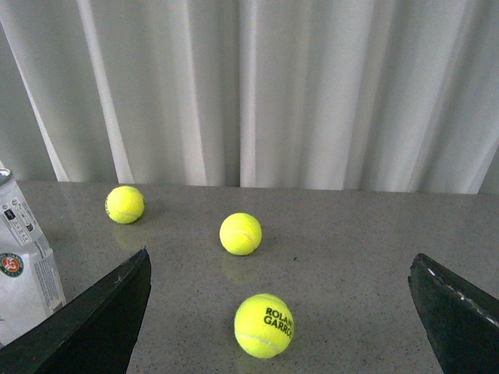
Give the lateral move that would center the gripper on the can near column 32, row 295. 0.230 m left
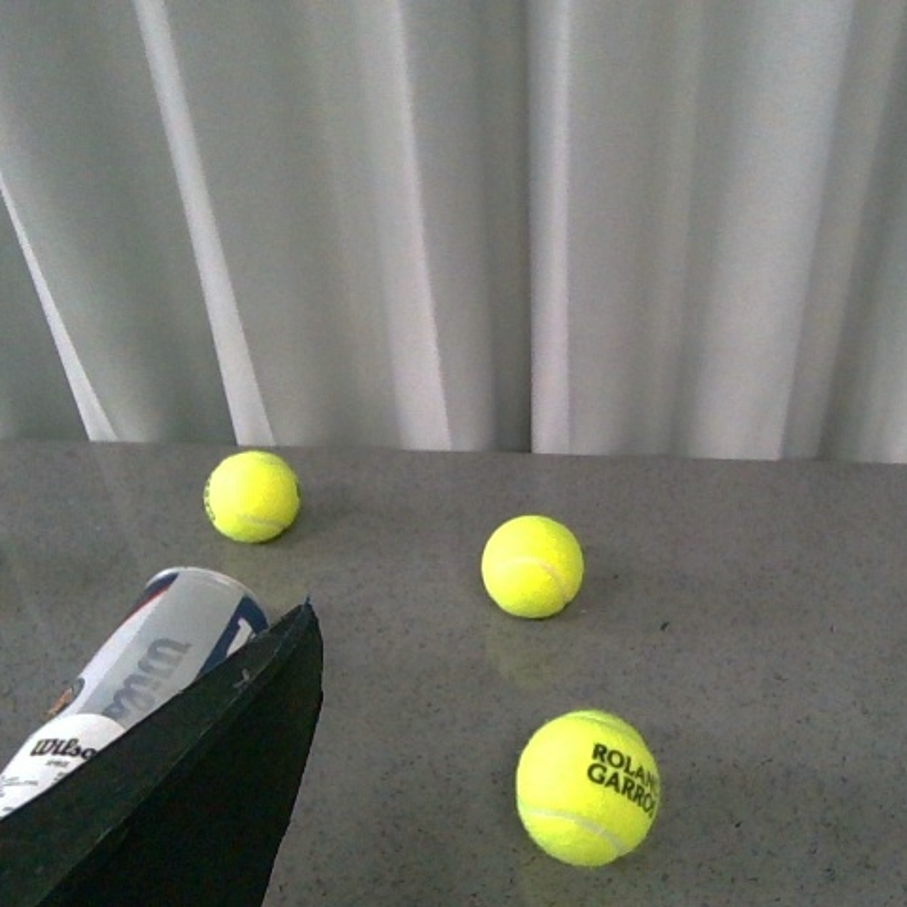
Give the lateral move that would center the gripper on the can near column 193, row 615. 0.211 m left
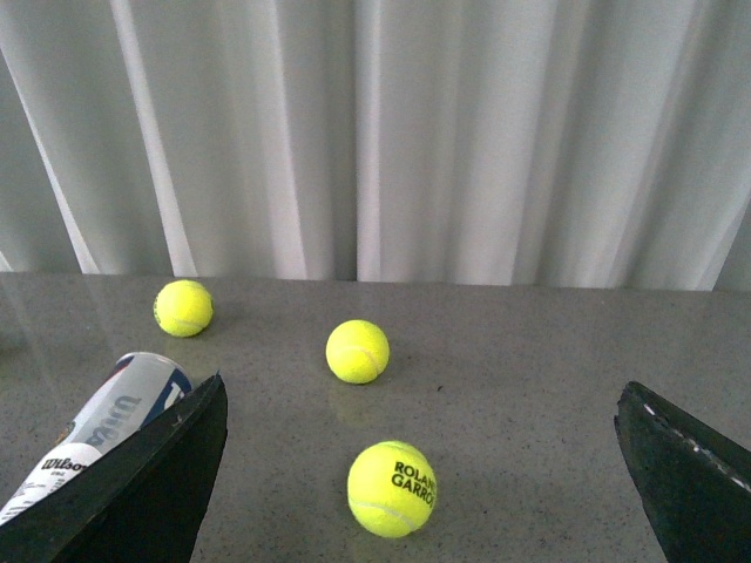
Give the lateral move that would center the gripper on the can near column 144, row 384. 0.211 m left
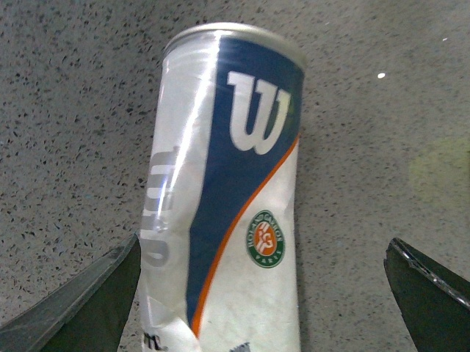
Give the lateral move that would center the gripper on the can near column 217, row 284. 0.015 m left
